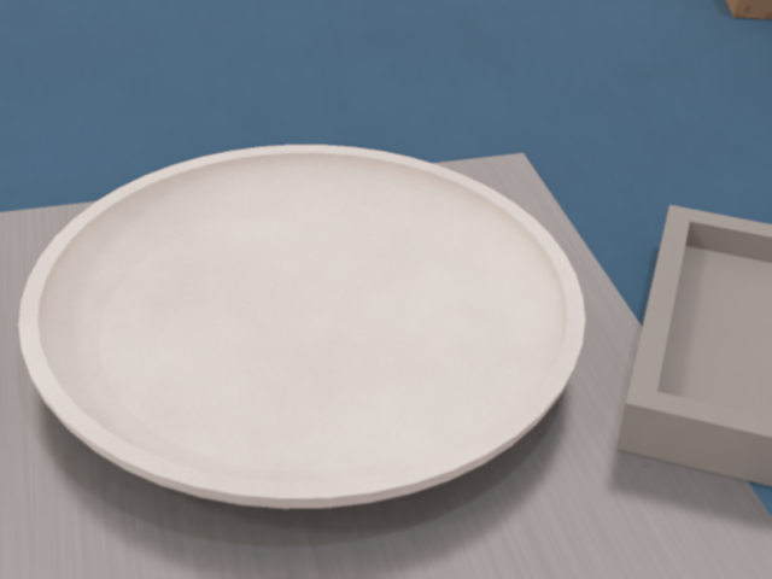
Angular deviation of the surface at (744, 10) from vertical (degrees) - 0 degrees
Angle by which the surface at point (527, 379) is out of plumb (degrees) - 62 degrees
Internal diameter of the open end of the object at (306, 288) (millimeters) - 126 millimeters
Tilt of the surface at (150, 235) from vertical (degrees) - 67 degrees
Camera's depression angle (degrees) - 38 degrees
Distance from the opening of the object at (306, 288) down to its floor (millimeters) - 11 millimeters
